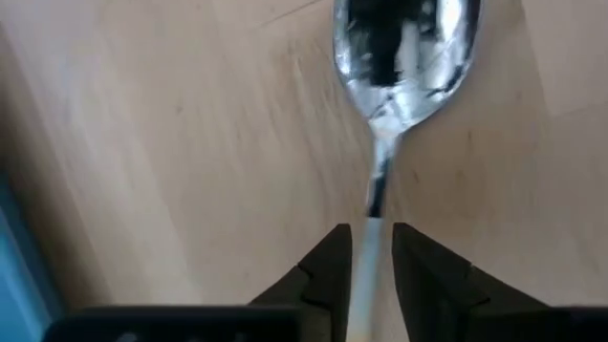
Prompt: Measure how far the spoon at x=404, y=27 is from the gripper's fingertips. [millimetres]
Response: 62 mm

